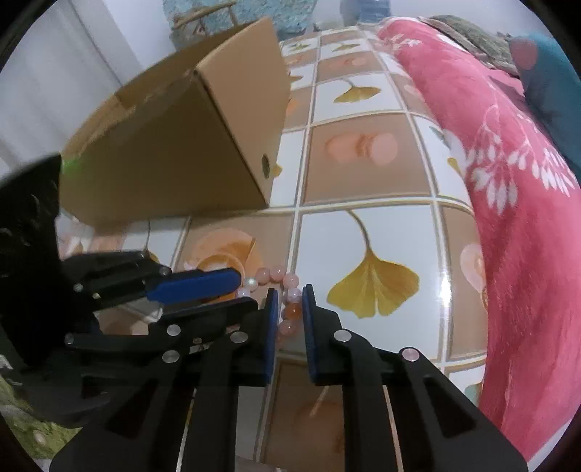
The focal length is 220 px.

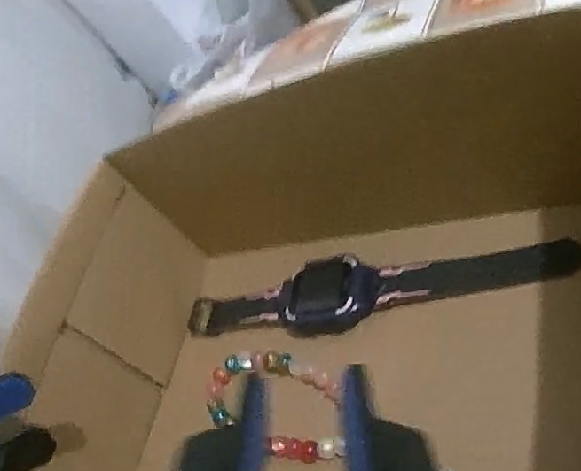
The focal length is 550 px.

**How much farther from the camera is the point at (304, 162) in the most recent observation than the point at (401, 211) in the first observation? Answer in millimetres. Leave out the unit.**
155

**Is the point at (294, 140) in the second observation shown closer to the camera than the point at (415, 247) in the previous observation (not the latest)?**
No

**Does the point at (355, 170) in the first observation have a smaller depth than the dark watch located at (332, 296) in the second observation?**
Yes

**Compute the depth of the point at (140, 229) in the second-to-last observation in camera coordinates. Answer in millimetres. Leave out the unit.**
198

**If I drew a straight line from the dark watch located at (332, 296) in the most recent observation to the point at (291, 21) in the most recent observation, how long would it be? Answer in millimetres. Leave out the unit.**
1388

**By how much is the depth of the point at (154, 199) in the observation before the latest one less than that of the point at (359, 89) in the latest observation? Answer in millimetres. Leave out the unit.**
72

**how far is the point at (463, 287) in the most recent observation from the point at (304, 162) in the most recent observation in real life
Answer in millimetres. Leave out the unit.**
103

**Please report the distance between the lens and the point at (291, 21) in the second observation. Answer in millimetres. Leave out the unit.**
1506

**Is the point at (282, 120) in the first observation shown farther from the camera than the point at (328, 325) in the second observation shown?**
No

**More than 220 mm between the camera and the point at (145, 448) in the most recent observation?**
Yes

